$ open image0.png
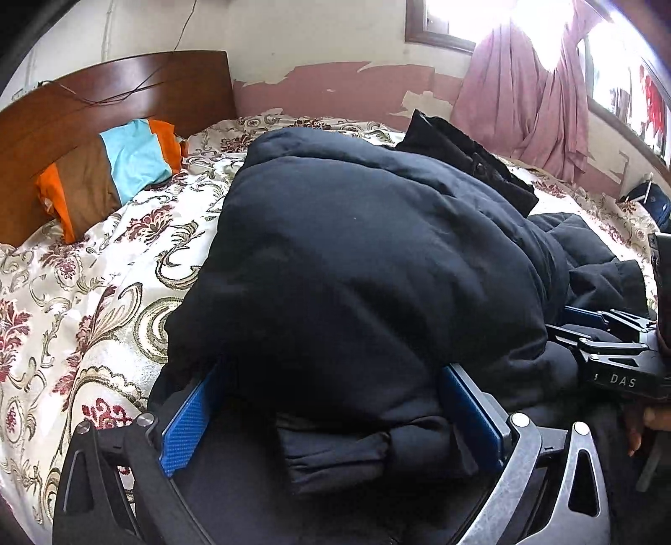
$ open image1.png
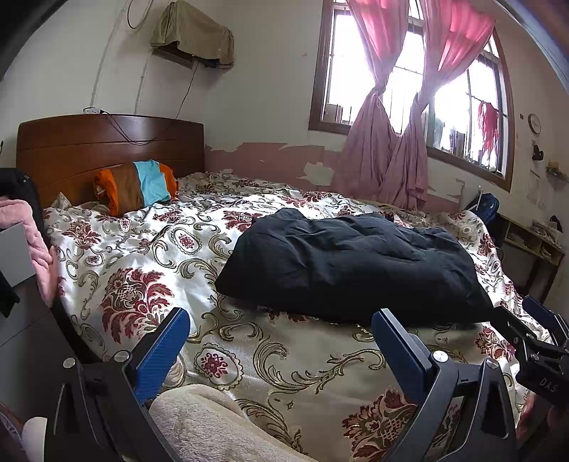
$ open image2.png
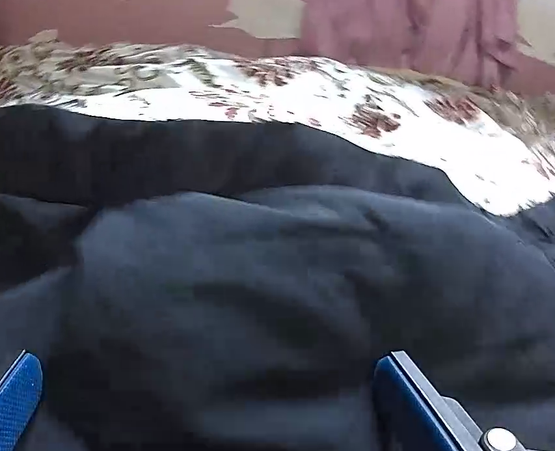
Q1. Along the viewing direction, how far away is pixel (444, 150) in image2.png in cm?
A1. 55.0

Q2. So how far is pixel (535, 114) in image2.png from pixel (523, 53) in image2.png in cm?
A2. 21.3

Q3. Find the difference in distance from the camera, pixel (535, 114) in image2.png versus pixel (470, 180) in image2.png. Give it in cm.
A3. 55.9

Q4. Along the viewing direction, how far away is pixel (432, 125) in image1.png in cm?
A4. 112.8

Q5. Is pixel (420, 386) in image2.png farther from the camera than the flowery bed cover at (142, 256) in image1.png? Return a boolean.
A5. False

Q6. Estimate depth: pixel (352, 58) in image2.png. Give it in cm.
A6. 109.4

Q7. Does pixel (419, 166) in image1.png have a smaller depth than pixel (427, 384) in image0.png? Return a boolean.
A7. False

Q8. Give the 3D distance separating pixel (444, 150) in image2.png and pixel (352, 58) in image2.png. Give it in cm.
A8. 66.0

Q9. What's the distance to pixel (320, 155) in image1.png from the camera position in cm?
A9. 145.8

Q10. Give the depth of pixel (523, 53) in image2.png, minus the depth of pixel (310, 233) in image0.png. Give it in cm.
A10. 96.0

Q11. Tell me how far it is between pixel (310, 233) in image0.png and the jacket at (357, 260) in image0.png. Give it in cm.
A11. 1.9

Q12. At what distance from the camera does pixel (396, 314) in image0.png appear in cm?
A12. 8.9

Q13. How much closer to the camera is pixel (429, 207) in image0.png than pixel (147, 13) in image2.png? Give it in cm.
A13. 95.9

